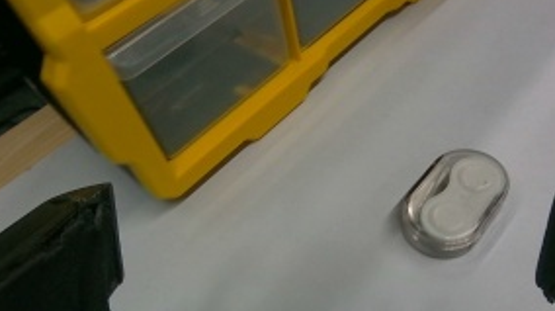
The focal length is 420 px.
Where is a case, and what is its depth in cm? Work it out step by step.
Position in the image: (456, 204)
Opposite edges: (416, 247), (493, 159)
Apparent size = sqrt((493 - 416)^2 + (247 - 159)^2) = 117 px
Real size: about 6.3 cm
Depth = focal length * real size / apparent size = 420 * 6.3 / 117 = 22.6 cm
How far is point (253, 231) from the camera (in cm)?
24.4
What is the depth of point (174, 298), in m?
0.227
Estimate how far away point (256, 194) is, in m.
0.260
